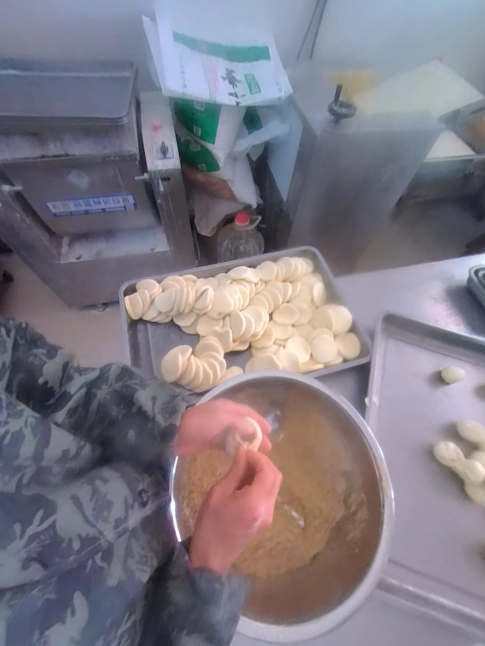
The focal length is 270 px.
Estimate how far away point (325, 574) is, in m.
0.43
